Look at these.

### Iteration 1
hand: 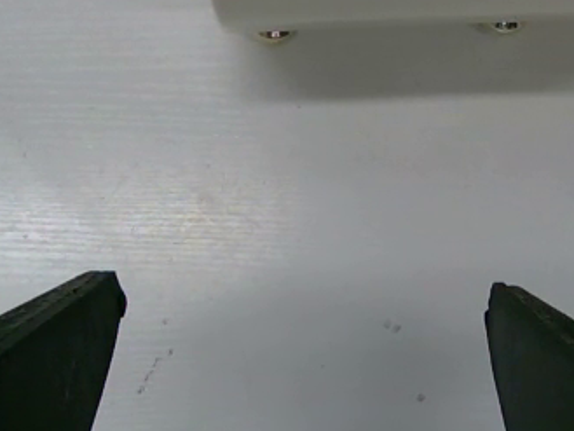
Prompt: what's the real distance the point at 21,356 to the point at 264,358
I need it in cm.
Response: Close to 26.1 centimetres.


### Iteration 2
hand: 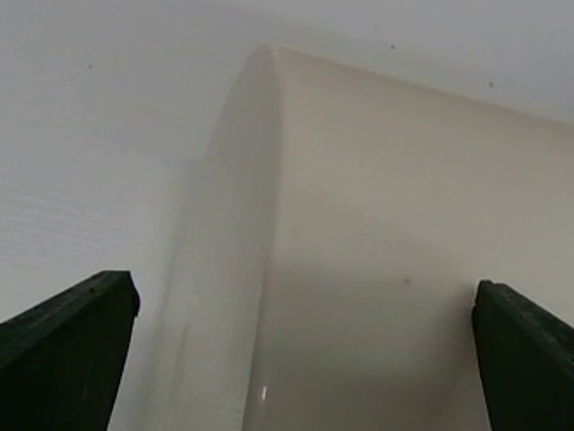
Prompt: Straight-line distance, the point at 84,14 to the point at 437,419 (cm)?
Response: Somewhere around 33.9 centimetres.

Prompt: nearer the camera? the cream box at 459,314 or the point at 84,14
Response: Closer: the cream box at 459,314

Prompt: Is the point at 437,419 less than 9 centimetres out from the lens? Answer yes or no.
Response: No

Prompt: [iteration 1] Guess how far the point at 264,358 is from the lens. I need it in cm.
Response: It's about 35.7 centimetres away.

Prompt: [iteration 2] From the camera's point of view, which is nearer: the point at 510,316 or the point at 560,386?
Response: It's the point at 560,386.

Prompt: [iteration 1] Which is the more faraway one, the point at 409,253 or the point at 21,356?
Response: The point at 409,253 is the farther one.

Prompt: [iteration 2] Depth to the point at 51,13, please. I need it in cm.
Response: I'd say 39.8 centimetres.

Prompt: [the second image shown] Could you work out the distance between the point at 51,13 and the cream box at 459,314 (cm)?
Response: Approximately 33.1 centimetres.

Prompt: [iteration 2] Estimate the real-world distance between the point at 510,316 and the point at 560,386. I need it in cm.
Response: approx 2.6 centimetres

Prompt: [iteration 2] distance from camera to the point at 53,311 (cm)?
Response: Close to 11.8 centimetres.

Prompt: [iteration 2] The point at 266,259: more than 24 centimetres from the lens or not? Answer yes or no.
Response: No

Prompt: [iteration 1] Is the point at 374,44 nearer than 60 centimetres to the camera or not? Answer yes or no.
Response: Yes

